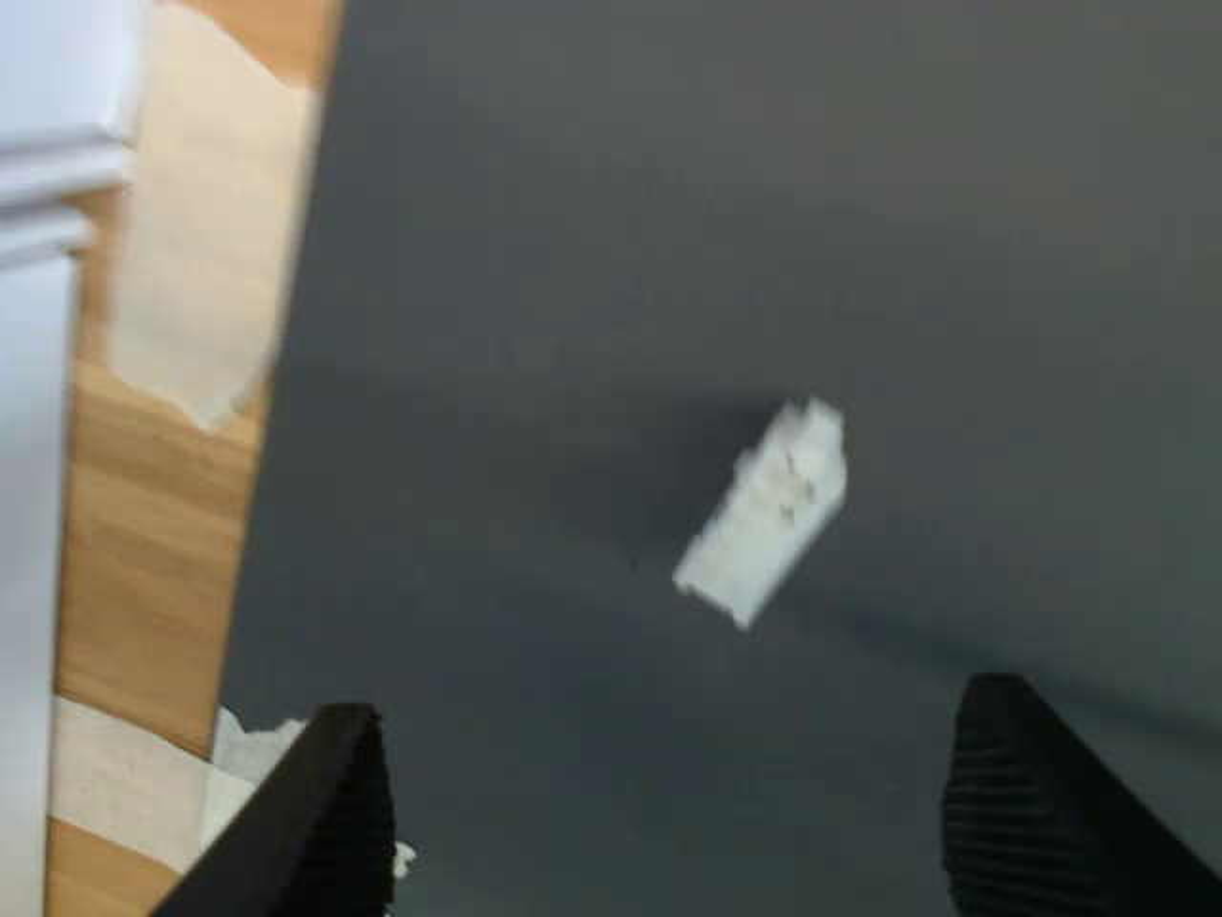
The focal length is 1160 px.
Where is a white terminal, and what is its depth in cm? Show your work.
Pixel: (760, 512)
Edge pixels: (703, 597), (841, 414)
Size in pixels = √((841 − 703)² + (597 − 414)²) = 229 px
Real size ≈ 3.6 cm
Depth = focal length × real size ÷ size in pixels = 1160 × 3.6 ÷ 229 = 18.2 cm
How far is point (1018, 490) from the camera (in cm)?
18.0
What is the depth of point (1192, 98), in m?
0.161
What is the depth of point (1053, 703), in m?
0.189
